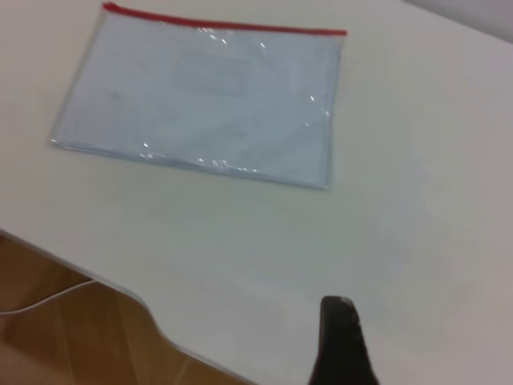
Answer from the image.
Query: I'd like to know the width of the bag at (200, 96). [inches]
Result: I'd say 12.4 in.
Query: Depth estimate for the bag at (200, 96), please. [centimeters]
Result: Roughly 59.4 cm.
